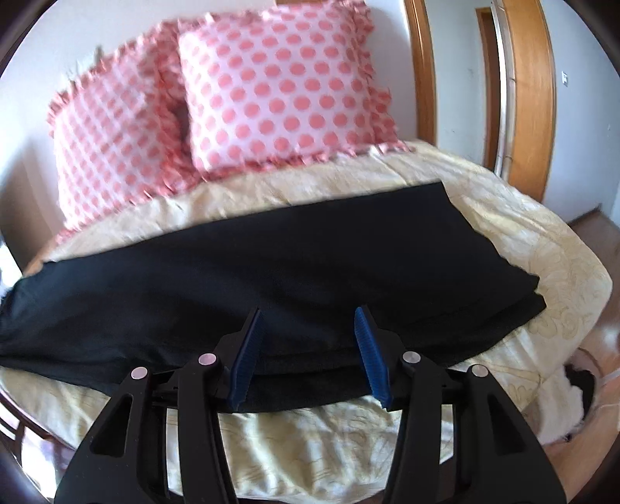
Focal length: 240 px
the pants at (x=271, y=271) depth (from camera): 0.175 m
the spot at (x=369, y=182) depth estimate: 0.307 m
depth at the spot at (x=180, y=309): 0.155 m
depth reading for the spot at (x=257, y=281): 0.169 m
